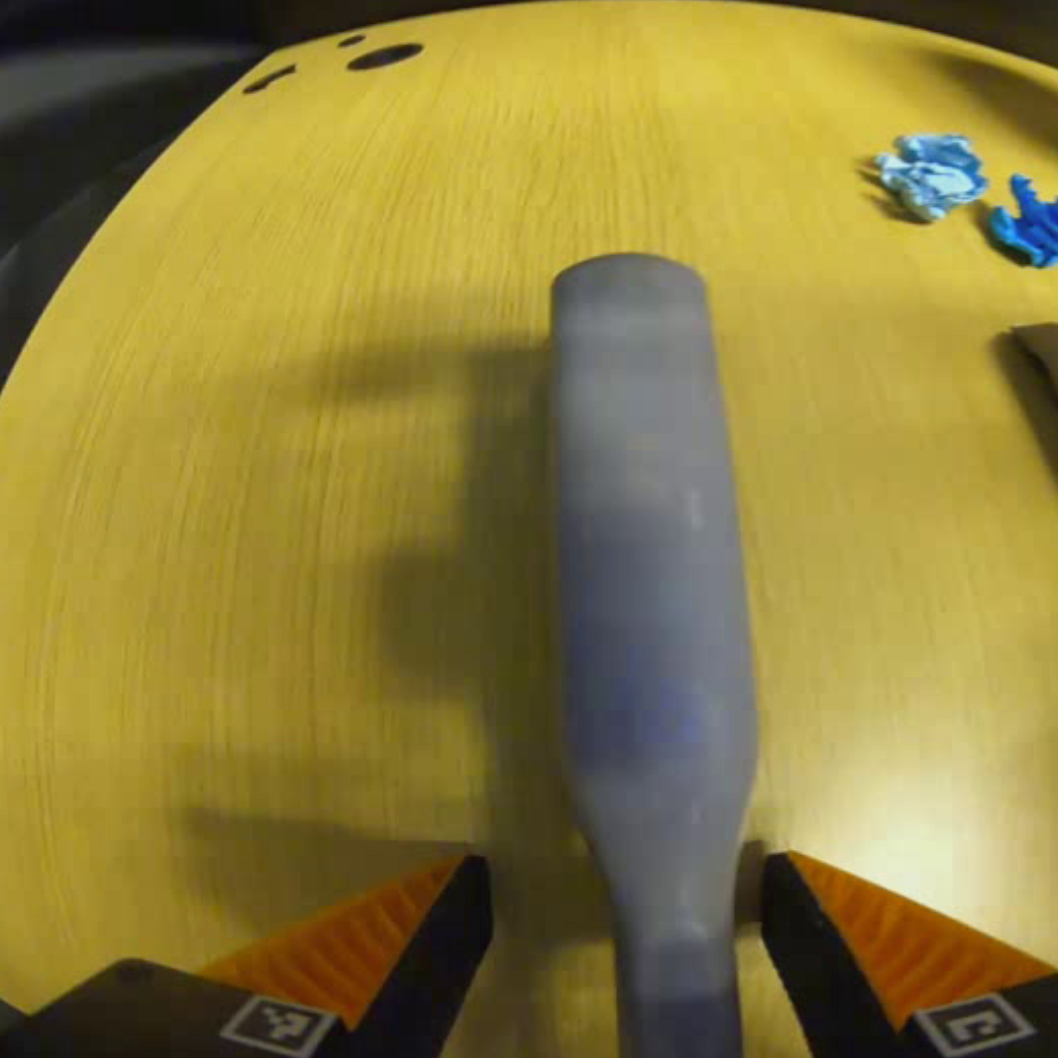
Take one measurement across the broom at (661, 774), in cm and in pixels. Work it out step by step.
Real size: about 3.1 cm
Endpoints: (570, 777), (755, 771)
Size in pixels = sqrt((755 - 570)^2 + (777 - 771)^2) = 185 px
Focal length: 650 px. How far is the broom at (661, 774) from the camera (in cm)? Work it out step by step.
Distance from the camera = focal length * real size / size in pixels = 650 * 3.1 / 185 = 10.9 cm
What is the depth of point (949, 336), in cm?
18.1
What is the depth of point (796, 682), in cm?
14.9
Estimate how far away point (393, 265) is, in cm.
18.9
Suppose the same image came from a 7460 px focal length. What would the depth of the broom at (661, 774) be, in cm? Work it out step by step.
Distance from the camera = focal length * real size / size in pixels = 7460 * 3.1 / 185 = 125.0 cm
